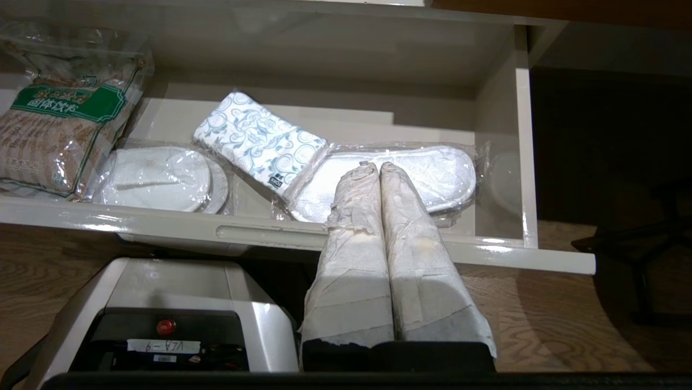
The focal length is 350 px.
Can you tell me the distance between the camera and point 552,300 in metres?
0.864

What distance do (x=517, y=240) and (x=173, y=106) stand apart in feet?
1.763

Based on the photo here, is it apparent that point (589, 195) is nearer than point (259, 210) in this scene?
No

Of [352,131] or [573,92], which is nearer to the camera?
[352,131]

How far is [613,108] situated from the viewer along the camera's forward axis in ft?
3.285

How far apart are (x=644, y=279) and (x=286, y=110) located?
3.178 ft

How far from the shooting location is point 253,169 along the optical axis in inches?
18.85

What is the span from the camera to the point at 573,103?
1.003 m

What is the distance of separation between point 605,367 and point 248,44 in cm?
105.6

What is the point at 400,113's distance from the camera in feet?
1.823

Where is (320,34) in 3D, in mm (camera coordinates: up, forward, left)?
(215, 469, 37)

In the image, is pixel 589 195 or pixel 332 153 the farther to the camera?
pixel 589 195

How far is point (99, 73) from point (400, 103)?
470mm

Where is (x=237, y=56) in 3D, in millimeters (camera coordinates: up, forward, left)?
(211, 530, 168)

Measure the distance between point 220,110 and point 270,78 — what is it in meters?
0.101

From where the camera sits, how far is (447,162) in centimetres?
49.1

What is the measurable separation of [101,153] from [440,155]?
48.1 centimetres

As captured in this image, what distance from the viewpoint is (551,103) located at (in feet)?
3.292

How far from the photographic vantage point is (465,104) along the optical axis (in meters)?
0.556

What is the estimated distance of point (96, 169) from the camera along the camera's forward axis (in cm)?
48.7

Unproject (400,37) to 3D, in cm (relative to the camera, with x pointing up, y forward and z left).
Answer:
(20.9, 46.3, -6.9)
